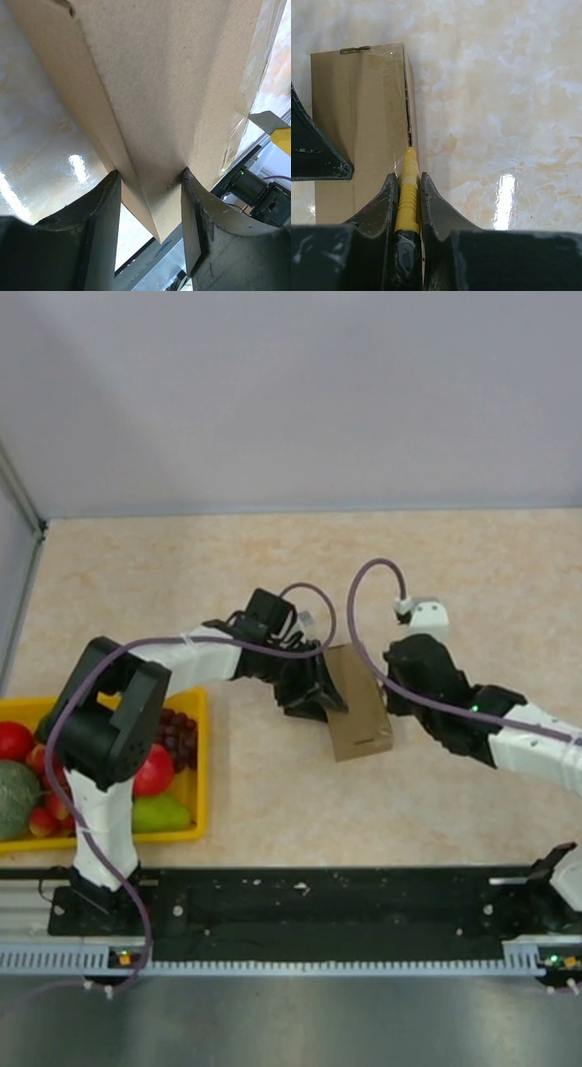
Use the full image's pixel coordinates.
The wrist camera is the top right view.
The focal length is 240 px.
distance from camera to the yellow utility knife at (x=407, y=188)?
120 millimeters
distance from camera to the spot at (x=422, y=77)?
267 millimeters
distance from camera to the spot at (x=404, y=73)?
214 millimeters
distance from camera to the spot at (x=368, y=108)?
214 millimeters
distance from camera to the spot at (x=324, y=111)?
216 millimeters
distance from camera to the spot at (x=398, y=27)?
272 millimeters
